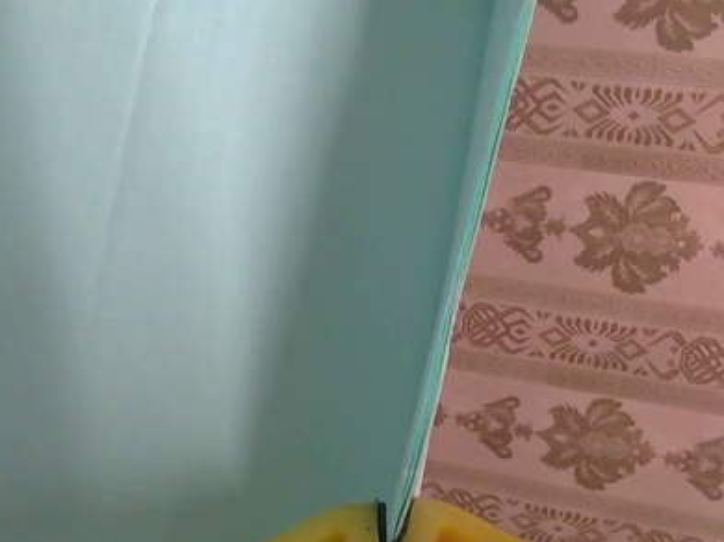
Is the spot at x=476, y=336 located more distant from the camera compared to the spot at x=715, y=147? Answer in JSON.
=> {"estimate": true}
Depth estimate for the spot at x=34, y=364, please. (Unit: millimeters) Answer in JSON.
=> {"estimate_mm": 118}
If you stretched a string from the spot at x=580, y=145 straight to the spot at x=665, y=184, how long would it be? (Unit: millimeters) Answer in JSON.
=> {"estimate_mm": 53}
